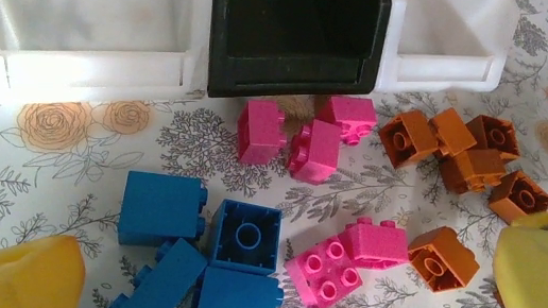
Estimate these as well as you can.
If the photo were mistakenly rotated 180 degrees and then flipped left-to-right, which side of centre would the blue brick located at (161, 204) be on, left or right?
left

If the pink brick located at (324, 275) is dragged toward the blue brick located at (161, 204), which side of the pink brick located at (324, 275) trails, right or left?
right

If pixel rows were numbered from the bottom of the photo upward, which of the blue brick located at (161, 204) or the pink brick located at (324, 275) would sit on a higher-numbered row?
the blue brick

